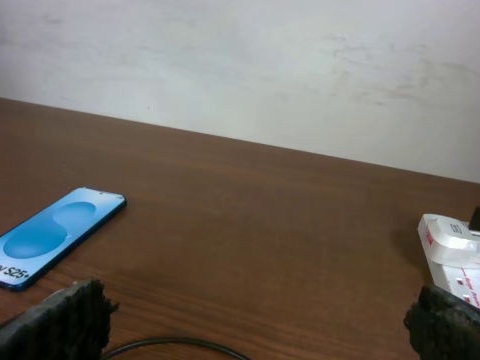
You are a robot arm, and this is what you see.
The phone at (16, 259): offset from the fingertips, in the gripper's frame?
left 0.236 m / down 0.125 m / forward 0.173 m
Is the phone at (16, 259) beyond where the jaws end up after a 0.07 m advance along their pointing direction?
yep
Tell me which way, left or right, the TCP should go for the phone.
left
